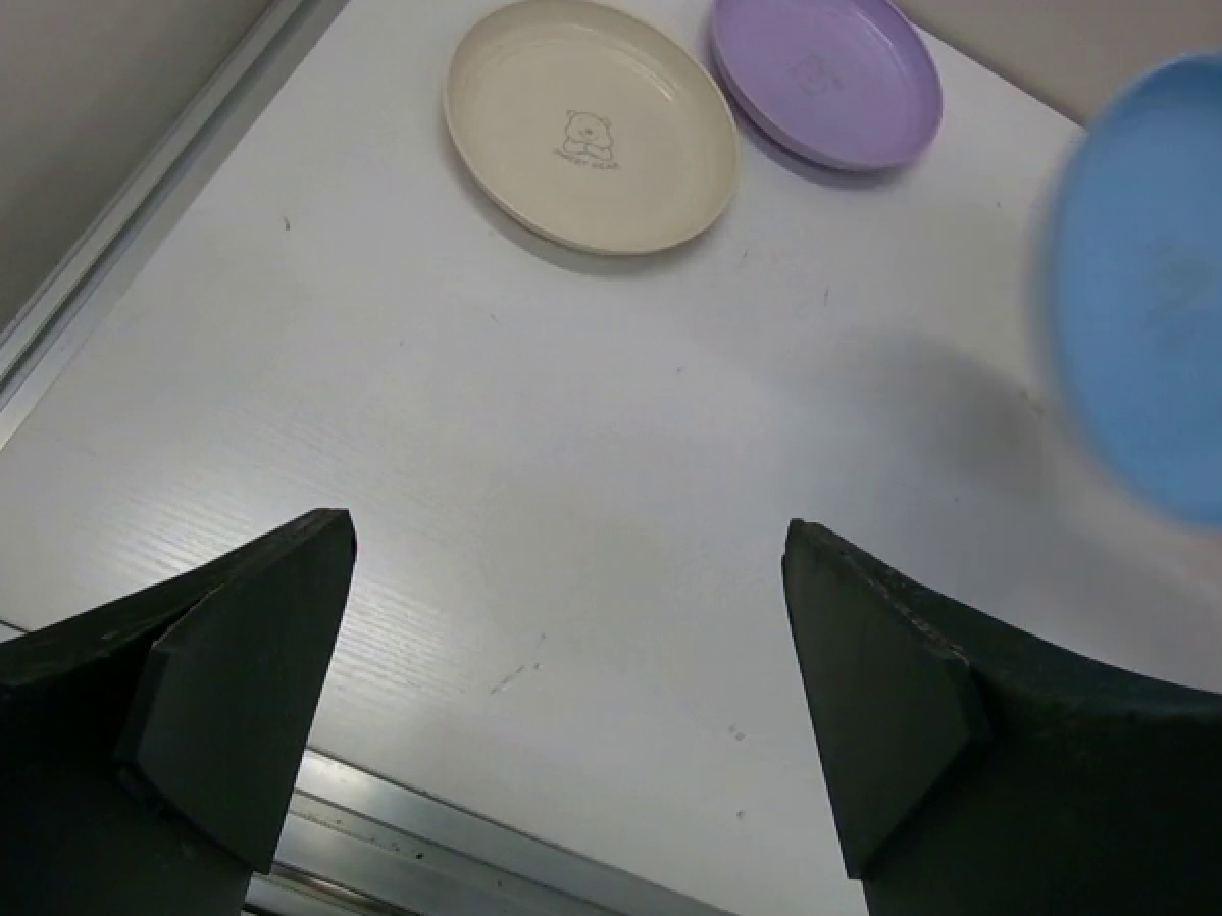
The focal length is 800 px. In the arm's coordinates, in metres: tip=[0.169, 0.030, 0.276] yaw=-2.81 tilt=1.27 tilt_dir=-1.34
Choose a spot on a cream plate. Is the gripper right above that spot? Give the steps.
Cream plate: pixel (592, 125)
Spot straight below the gripper: (411, 669)
Gap right in the picture ≈ 0.085 m
Gap up in the picture ≈ 0.351 m
Picture right, in the arm's axes = (cos(yaw), sin(yaw)) = (cos(-2.81), sin(-2.81)) = (-0.946, -0.326)
Picture up, in the arm's axes = (-sin(yaw), cos(yaw)) = (0.326, -0.946)
Move = gap right × picture right + gap up × picture up = 0.085 × (-0.946, -0.326) + 0.351 × (0.326, -0.946) = (0.034, -0.360) m
Target = tip + move = (0.169, 0.030) + (0.034, -0.360) = (0.203, -0.330) m
Distance to move = √(0.034² + (-0.360)²) = 0.362 m
Lined up (within 0.02 m)? 0.362 ≥ 0.02, so no
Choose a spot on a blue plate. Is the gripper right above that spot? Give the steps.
Blue plate: pixel (1157, 315)
Spot straight below the gripper: (411, 669)
Gap right in the picture ≈ 0.280 m
Gap up in the picture ≈ 0.138 m
Picture right, in the arm's axes = (cos(yaw), sin(yaw)) = (cos(-2.81), sin(-2.81)) = (-0.946, -0.326)
Picture up, in the arm's axes = (-sin(yaw), cos(yaw)) = (0.326, -0.946)
Move = gap right × picture right + gap up × picture up = 0.280 × (-0.946, -0.326) + 0.138 × (0.326, -0.946) = (-0.220, -0.222) m
Target = tip + move = (0.169, 0.030) + (-0.220, -0.222) = (-0.051, -0.192) m
Distance to move = √((-0.220)² + (-0.222)²) = 0.313 m
Lined up (within 0.02 m)? 0.313 ≥ 0.02, so no
